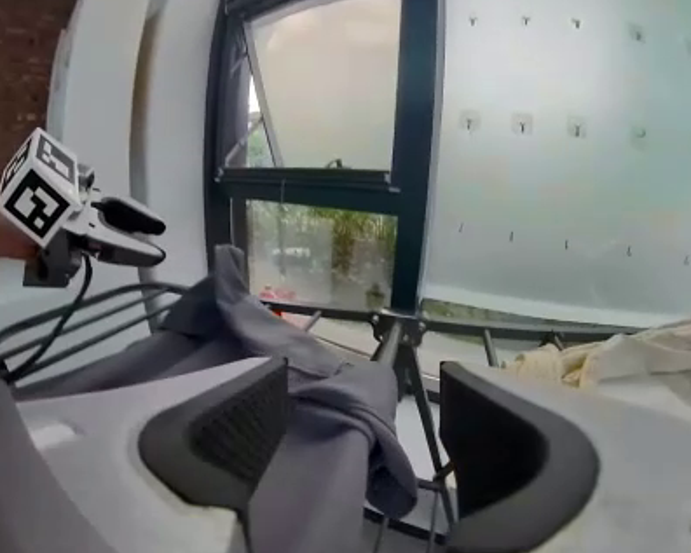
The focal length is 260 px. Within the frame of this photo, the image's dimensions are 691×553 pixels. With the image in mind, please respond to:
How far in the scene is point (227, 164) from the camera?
103.7cm

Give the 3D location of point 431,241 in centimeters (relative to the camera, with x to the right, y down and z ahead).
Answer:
(25.8, -10.1, 75.6)

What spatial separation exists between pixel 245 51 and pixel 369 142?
774mm

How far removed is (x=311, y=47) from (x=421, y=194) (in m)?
0.743

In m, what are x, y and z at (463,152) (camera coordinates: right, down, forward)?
(0.325, -0.335, 0.629)

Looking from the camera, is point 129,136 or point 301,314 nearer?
point 301,314

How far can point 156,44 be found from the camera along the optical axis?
25.12 inches

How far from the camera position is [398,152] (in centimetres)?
62.7

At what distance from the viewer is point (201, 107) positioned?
2.951ft

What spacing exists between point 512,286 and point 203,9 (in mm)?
1577

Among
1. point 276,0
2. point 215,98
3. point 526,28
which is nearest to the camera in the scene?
point 526,28

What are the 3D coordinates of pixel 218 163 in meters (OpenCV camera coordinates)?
(-0.550, -0.468, 1.004)

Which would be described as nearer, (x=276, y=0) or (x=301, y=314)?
(x=301, y=314)

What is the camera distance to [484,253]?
693mm

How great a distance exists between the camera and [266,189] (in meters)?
0.936

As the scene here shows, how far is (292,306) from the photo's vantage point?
0.481 metres

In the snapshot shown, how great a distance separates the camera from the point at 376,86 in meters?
0.715

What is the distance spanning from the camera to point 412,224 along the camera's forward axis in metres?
0.667

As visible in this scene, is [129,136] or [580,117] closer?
[580,117]

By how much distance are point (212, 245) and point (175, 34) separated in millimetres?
912

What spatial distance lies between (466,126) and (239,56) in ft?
3.352

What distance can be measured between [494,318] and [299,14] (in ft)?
4.378

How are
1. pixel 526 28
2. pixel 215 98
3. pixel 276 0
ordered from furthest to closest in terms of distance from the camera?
pixel 215 98
pixel 276 0
pixel 526 28
